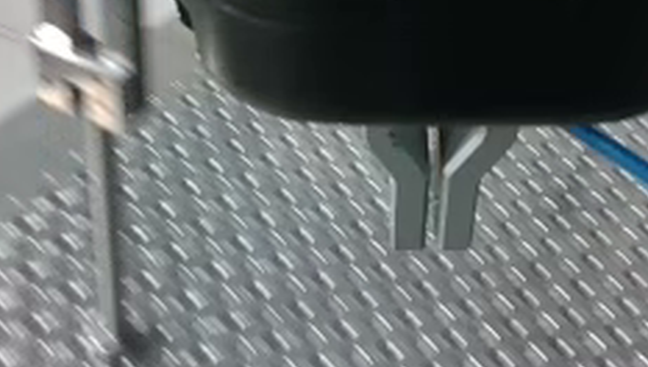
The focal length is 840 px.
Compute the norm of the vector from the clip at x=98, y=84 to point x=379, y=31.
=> I'd say 17.2 centimetres.
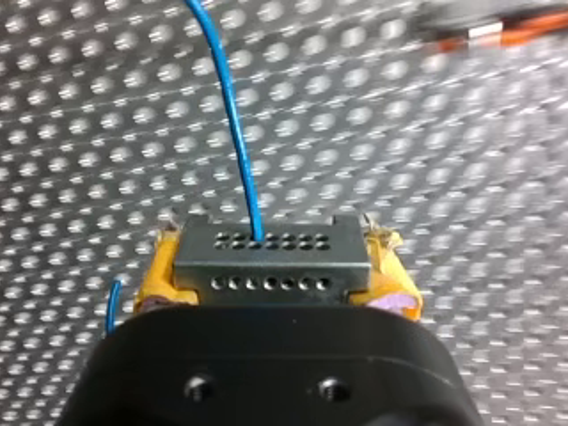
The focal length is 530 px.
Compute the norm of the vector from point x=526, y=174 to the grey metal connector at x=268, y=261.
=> I'd say 22.4 centimetres.
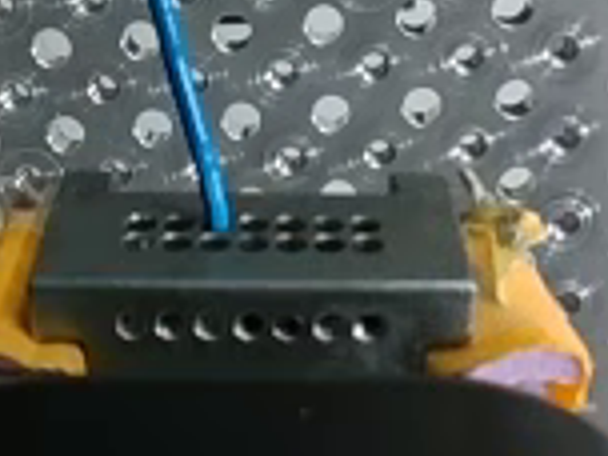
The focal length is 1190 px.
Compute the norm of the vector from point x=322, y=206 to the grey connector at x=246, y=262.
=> I'd say 1.3 centimetres.
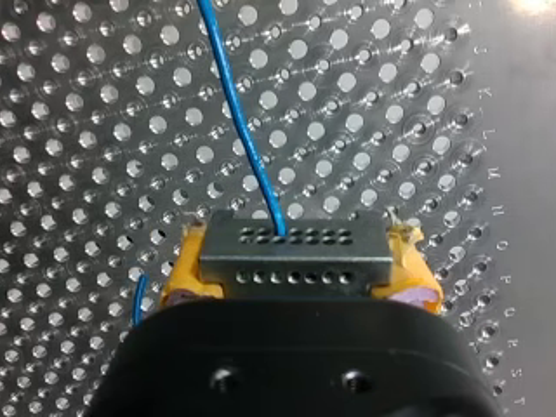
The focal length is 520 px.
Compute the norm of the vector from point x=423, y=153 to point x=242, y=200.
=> I'd say 9.9 centimetres.
